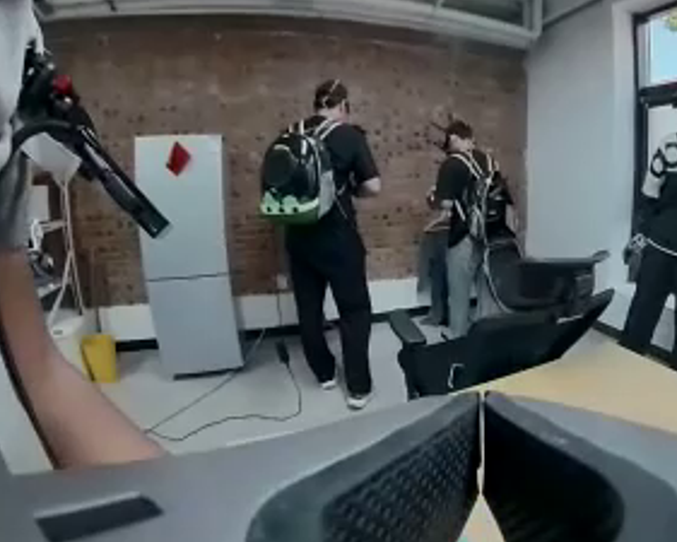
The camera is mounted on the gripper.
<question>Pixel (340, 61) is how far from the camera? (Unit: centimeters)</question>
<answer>Approx. 268.0 cm.</answer>
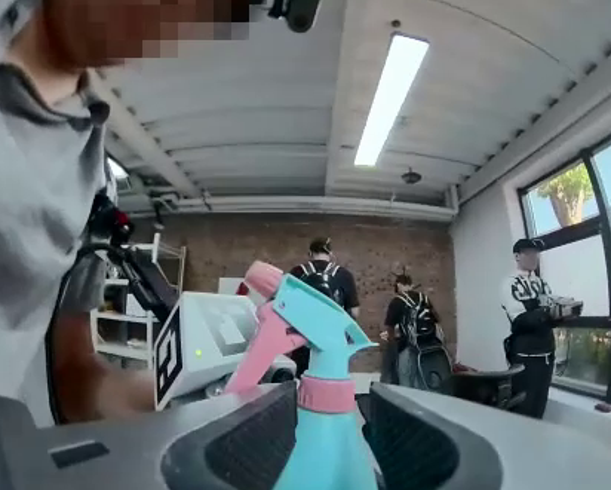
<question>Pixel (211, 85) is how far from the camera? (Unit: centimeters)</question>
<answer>Approx. 156.8 cm.</answer>
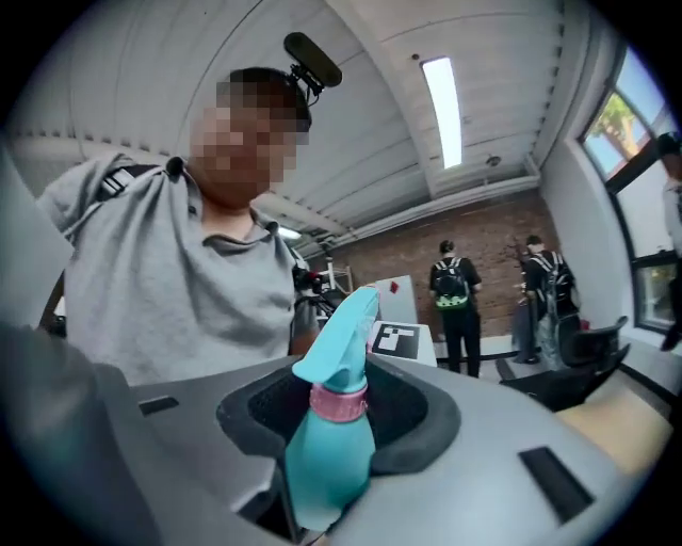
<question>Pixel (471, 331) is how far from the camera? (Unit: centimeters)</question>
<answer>Approx. 142.0 cm.</answer>
